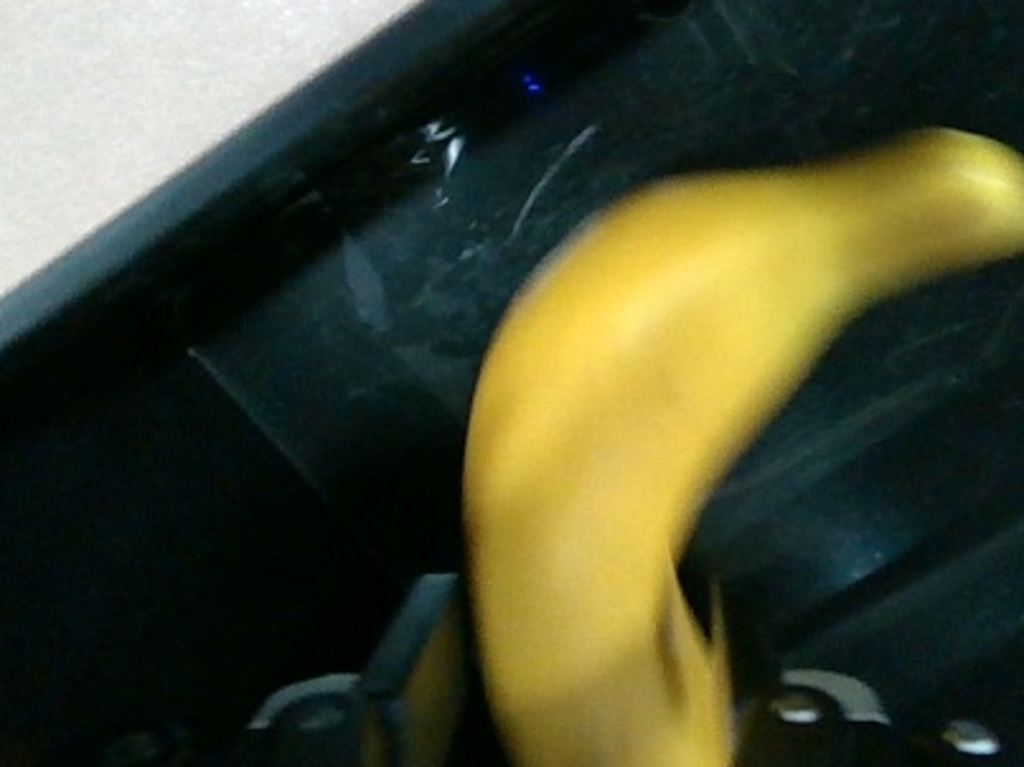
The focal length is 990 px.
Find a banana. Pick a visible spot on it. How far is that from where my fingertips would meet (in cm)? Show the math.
Where the fingertips would meet: at (588, 629), depth ≈ 16.4 cm
Banana: at (656, 341), depth ≈ 13.6 cm
Ahead = object depth - fingertip depth = 13.6 - 16.4 = -2.8 cm
Right of the fingertips ≈ 1.1 cm
Down from the fingertips ≈ -5.1 cm
Straight-line distance = sqrt(ahead^2 + right^2 + down^2) = sqrt((-2.8)^2 + 1.1^2 + (-5.1)^2) = 5.9 cm
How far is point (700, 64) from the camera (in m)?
0.18
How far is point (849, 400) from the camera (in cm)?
20.8
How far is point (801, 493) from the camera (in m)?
0.21
